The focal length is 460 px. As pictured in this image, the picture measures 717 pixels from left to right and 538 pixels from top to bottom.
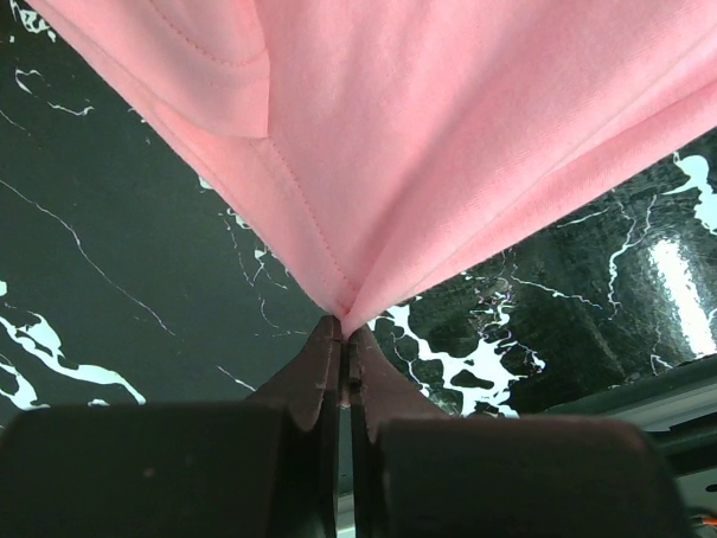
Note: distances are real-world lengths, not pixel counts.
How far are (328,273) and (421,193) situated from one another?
41mm

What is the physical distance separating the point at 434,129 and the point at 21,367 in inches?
8.17

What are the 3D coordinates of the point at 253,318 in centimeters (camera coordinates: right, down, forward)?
(-4.1, 1.9, 18.0)

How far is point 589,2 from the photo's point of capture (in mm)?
111

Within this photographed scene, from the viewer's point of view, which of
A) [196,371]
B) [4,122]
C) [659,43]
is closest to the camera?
[659,43]

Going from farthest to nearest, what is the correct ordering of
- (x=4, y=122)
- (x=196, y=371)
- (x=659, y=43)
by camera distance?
(x=196, y=371) > (x=4, y=122) > (x=659, y=43)

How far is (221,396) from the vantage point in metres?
0.21

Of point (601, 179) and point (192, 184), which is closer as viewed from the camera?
point (601, 179)

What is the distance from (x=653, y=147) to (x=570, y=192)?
0.076 ft

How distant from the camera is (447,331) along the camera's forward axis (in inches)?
6.94

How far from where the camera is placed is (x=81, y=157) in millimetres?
147

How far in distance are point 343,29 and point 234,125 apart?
0.130 feet

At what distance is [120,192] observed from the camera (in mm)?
153

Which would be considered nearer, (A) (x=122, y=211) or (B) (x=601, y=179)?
(B) (x=601, y=179)

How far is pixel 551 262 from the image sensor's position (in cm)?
15.7

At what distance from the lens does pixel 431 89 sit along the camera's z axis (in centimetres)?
12.5

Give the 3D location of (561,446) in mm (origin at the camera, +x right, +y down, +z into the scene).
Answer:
(14, 12, 32)

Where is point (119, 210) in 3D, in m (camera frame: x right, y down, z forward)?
(-0.082, -0.020, 0.157)

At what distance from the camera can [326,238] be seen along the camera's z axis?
149 millimetres

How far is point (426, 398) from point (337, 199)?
2.97 inches

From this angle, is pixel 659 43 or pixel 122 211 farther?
pixel 122 211

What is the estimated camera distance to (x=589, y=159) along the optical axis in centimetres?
12.5

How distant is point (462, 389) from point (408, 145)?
0.357ft
